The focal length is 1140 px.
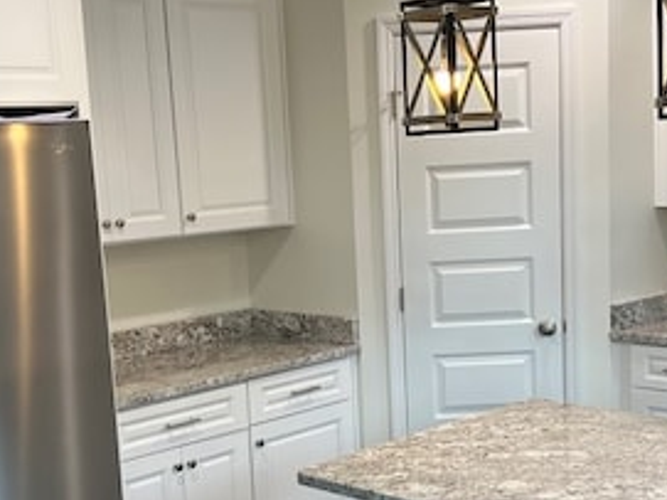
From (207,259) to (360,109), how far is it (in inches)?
35.4

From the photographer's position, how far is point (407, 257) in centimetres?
433

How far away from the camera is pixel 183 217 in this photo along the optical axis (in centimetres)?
421

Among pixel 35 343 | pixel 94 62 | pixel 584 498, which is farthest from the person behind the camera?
pixel 94 62

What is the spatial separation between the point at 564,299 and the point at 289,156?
3.98ft

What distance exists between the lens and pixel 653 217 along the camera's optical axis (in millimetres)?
4512

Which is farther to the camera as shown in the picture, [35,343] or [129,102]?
[129,102]

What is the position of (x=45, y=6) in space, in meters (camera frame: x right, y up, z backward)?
(-0.83, 0.70, -3.35)

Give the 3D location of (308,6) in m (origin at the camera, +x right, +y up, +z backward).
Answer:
(-0.09, 0.93, -4.45)

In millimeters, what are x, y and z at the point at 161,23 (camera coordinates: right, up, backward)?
(-614, 804, -4147)

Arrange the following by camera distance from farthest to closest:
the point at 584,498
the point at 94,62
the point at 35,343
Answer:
the point at 94,62
the point at 35,343
the point at 584,498

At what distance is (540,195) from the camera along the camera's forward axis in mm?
4249

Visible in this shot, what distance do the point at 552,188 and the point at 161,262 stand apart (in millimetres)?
1535

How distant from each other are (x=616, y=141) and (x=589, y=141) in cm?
15

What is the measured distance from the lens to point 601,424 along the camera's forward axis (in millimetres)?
2963

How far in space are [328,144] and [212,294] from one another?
2.62 feet

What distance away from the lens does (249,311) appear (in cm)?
478

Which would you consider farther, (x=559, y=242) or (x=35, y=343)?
(x=559, y=242)

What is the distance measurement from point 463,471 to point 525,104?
6.55 feet

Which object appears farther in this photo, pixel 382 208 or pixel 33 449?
pixel 382 208

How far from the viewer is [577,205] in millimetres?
4217

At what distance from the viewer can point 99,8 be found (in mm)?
3968

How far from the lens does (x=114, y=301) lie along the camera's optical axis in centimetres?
433
